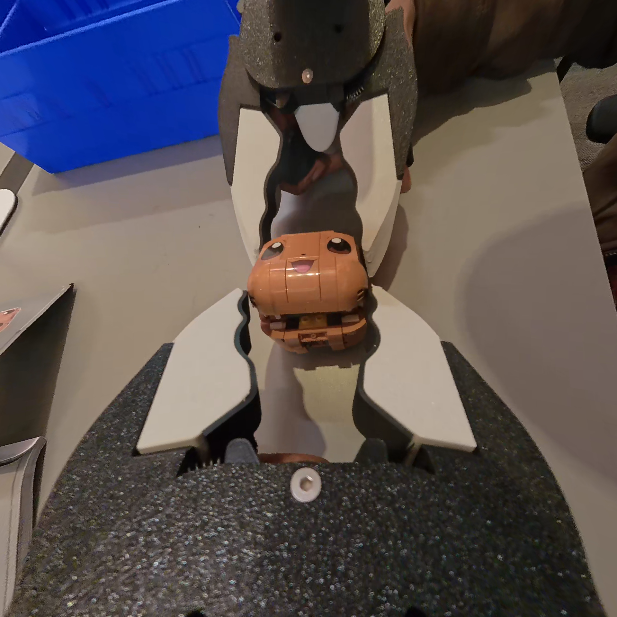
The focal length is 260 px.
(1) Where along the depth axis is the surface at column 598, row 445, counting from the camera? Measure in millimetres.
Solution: 140 millimetres
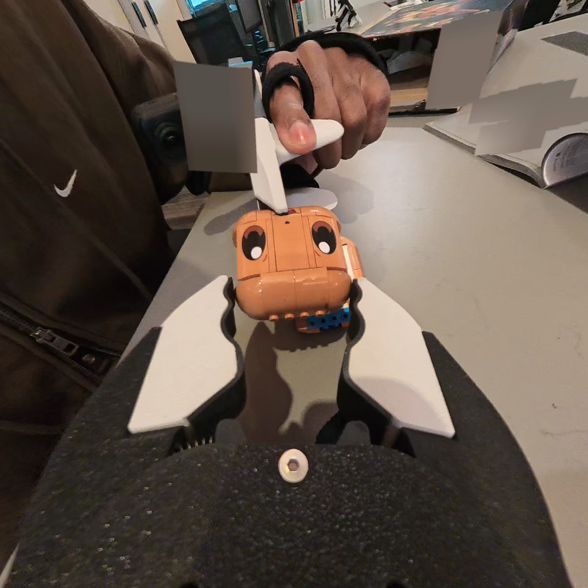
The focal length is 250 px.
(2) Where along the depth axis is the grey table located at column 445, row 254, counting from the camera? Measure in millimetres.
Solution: 209 millimetres
